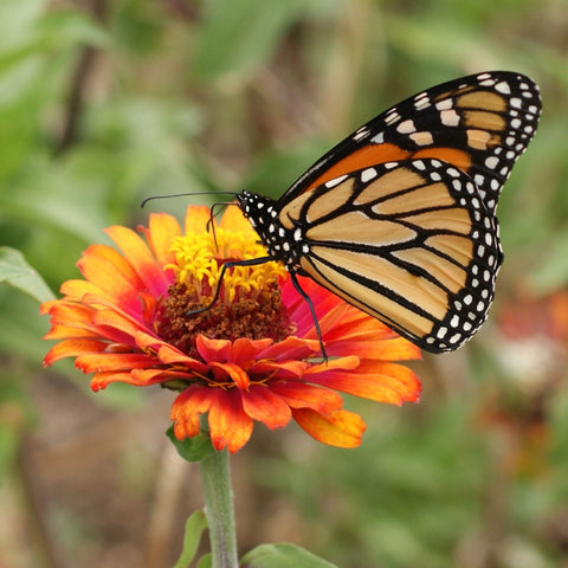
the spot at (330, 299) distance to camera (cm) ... 21.9
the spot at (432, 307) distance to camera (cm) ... 22.5
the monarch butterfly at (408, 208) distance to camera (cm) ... 22.9
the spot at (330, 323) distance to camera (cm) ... 20.4
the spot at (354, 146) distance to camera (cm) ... 21.6
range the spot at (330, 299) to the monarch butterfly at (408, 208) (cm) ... 2.4
